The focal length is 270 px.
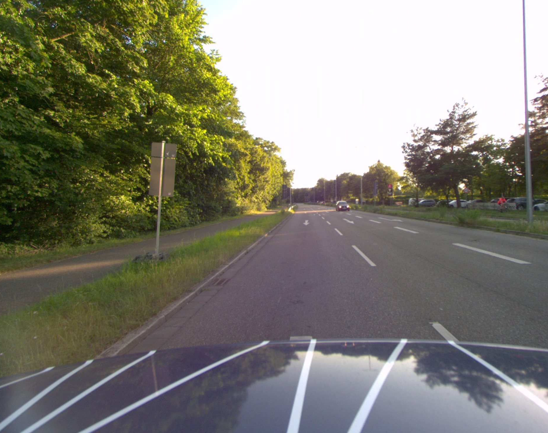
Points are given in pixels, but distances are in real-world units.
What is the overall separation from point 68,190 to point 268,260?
6897 millimetres

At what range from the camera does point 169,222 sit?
16.1 m

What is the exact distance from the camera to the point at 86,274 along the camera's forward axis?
23.1 ft

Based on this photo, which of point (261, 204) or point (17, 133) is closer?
point (17, 133)

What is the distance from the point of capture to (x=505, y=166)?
41556 millimetres

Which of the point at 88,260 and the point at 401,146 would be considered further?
the point at 401,146

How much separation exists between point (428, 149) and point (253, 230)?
1382 inches

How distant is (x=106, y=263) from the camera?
8.12 metres

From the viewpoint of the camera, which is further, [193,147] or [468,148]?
[468,148]

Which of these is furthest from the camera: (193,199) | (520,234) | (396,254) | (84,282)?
(193,199)

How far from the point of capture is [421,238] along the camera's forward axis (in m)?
10.3

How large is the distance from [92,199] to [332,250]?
8.84 meters

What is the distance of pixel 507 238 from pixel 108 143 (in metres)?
16.0

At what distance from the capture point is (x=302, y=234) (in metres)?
13.7

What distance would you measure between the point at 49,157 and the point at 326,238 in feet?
32.1

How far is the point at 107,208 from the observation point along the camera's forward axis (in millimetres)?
11459

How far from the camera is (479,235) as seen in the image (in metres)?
10.1

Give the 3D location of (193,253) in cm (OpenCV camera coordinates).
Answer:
(-211, 100, 783)

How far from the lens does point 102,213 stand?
37.5 ft

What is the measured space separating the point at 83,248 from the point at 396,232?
12.6 m

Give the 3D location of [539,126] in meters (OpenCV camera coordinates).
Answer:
(43.11, -14.51, 36.82)

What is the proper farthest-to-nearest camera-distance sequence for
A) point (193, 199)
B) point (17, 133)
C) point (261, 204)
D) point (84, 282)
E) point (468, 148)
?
1. point (261, 204)
2. point (468, 148)
3. point (193, 199)
4. point (17, 133)
5. point (84, 282)

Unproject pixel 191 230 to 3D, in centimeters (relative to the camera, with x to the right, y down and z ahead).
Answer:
(-439, 75, 1577)
